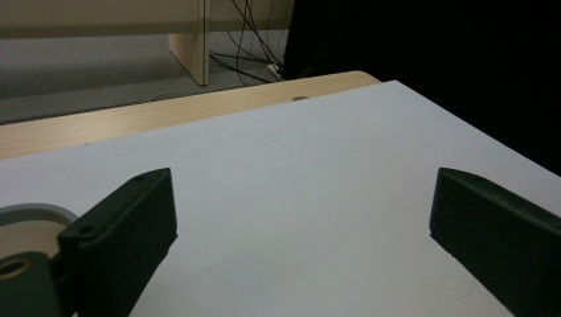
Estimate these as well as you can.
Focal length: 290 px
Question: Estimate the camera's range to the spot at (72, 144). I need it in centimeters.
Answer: 38.3 centimeters.

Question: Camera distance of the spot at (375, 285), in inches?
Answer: 10.4 inches.

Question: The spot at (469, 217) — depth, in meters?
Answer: 0.078 meters.

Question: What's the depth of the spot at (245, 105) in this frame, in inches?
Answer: 20.6 inches.

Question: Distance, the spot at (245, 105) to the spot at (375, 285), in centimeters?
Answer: 36.8 centimeters.

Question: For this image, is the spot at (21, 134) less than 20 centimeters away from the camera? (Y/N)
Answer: N.

